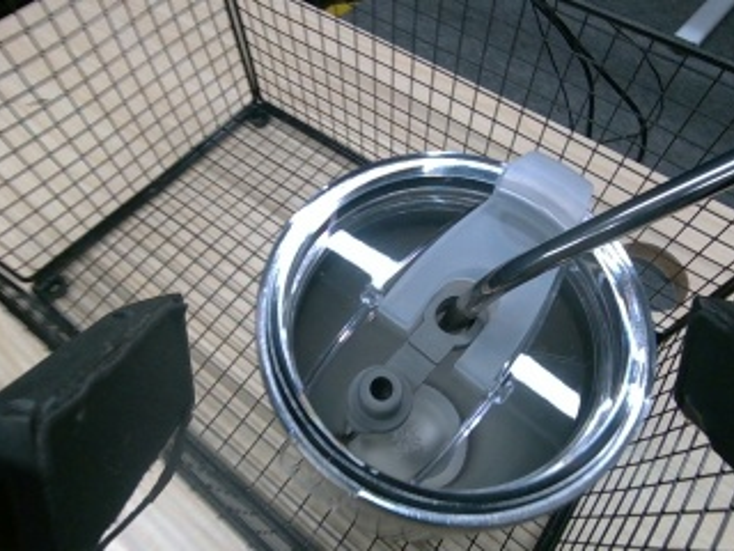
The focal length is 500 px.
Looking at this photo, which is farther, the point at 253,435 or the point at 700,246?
the point at 700,246

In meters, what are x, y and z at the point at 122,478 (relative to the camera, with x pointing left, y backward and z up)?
(0.033, -0.068, -0.027)

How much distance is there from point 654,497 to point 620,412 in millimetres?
184

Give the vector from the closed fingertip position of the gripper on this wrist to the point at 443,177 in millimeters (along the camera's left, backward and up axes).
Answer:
(-7, -17, 32)

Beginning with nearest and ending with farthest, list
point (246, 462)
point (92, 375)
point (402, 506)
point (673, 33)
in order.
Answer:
point (92, 375) → point (402, 506) → point (246, 462) → point (673, 33)

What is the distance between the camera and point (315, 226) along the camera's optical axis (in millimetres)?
121

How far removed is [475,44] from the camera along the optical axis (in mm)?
1334

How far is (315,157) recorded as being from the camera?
358mm

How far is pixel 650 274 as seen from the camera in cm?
30.7

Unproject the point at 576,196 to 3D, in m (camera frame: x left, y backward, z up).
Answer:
(-0.050, -0.116, 0.019)

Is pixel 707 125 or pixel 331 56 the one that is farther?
pixel 707 125

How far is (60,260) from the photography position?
12.52 inches

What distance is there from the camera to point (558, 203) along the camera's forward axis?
0.378 feet

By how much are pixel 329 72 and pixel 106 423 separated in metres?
0.378

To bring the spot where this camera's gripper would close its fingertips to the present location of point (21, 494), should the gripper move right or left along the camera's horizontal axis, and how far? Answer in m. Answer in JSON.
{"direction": "left", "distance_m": 0.051}

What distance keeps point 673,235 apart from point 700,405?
0.939 feet

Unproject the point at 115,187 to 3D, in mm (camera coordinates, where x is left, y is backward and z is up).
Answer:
(173, -350, 61)

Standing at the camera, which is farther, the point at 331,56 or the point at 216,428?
the point at 331,56

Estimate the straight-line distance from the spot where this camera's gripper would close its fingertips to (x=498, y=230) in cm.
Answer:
2.6

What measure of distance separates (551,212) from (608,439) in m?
0.052

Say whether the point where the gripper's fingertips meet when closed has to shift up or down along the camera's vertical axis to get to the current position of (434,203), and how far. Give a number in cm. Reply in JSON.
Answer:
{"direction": "up", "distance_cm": 2.5}

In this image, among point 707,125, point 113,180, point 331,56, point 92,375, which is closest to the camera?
point 92,375

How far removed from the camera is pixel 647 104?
122.4 centimetres

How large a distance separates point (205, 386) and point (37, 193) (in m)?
0.193

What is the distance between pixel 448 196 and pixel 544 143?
26.6cm

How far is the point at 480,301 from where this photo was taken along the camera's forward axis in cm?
10.5

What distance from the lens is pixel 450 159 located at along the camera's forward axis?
0.129 meters
